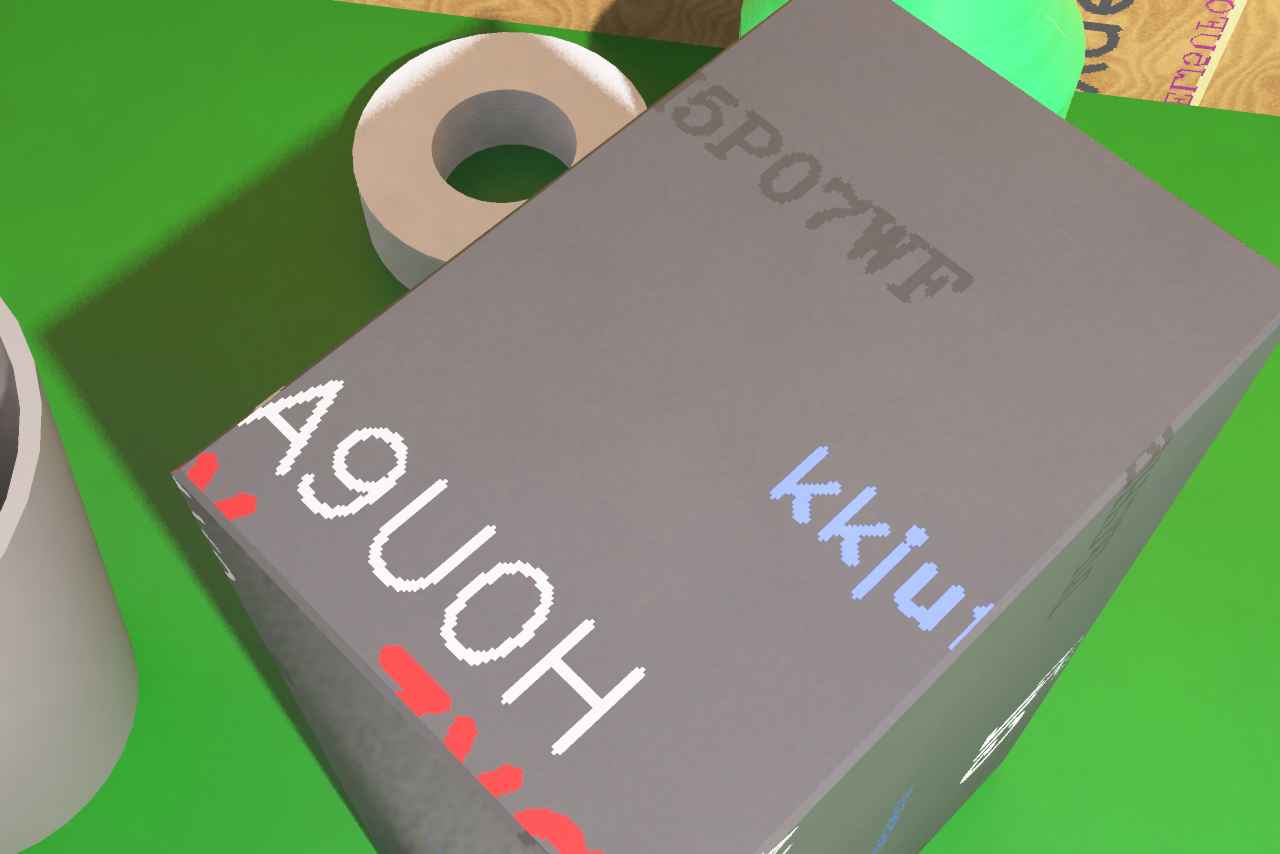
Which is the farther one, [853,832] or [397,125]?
[397,125]

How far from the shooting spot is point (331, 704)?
0.578ft

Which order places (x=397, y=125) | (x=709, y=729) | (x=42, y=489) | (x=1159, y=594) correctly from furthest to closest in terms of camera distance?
(x=397, y=125), (x=1159, y=594), (x=42, y=489), (x=709, y=729)

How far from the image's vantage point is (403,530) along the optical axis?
147mm

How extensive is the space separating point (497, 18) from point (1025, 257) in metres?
0.254

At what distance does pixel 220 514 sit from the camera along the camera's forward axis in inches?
5.81

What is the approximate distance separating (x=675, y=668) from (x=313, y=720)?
8.2cm

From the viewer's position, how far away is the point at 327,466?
15.0cm

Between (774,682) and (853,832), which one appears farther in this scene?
(853,832)

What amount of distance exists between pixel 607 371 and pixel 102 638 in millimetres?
149

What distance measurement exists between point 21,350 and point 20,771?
7.5 cm

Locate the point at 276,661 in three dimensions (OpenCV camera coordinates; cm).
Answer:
(-4.4, 2.9, 19.2)

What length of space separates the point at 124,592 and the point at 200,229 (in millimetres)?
90

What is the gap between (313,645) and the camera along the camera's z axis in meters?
0.154

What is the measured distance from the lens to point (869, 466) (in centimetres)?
15.0

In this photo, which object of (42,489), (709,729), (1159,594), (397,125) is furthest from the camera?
(397,125)

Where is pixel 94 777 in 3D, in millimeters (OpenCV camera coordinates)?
(-100, 64, 289)

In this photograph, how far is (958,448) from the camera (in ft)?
0.495

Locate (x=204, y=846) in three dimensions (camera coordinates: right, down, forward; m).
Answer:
(-0.080, 0.077, 0.289)

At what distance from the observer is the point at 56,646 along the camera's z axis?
9.57 inches

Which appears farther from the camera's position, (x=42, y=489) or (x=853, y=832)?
(x=42, y=489)

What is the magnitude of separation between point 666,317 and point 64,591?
127 millimetres

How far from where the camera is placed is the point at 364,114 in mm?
351
